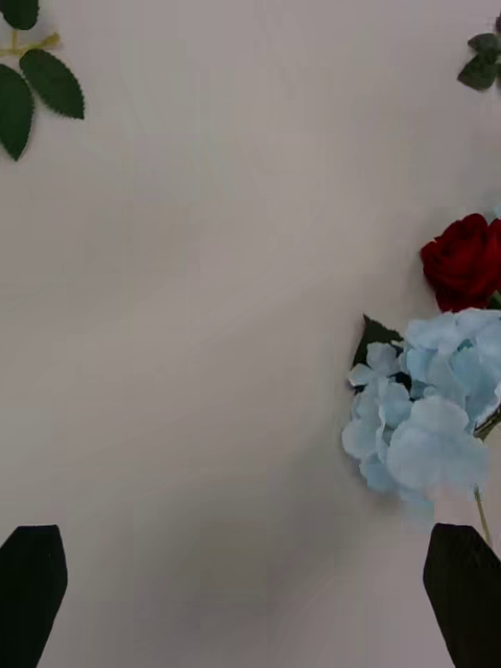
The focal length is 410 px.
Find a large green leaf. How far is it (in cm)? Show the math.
Pixel: (16, 102)
Endpoints: (16, 72), (16, 159)
Size in the image = 159 - 72 = 87 px
Physical size ≈ 5.5 cm
Distance from the camera = focal length × physical size / size in the image = 410 × 5.5 / 87 = 25.9 cm
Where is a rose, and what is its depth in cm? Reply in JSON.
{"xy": [467, 263], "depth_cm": 35.8}
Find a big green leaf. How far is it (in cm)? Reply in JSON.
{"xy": [60, 89], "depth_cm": 26.6}
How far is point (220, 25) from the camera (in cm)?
33.5
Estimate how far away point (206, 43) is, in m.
0.327
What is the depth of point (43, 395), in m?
0.241
